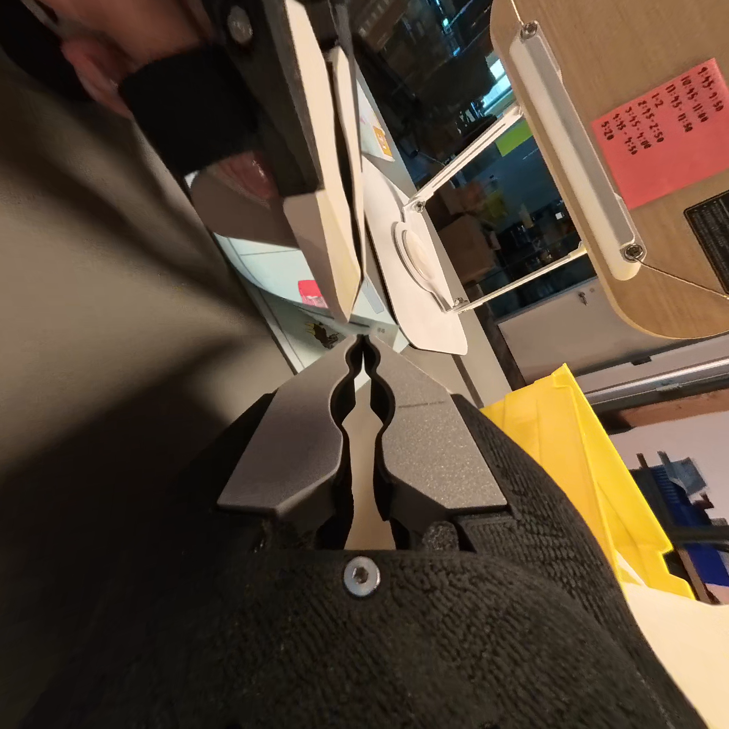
The distance from the camera to the point at (x=680, y=556) is 138.7 centimetres.
From the camera's viewpoint, the closer of the point at (x=189, y=517) and the point at (x=138, y=351) is the point at (x=189, y=517).
Between the point at (x=262, y=629) and the point at (x=396, y=140), the nearer to the camera turns out to be the point at (x=262, y=629).
By my estimate, the point at (x=80, y=85) is 11.6 centimetres from the camera.
Measured from the camera, the point at (x=447, y=132) is 346.8 centimetres away.
